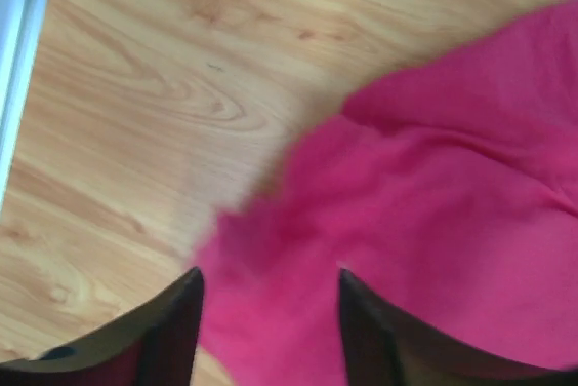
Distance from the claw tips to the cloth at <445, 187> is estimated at 19.4 cm.
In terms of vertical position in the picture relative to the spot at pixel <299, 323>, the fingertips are further up.
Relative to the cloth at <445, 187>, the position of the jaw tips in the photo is lower.
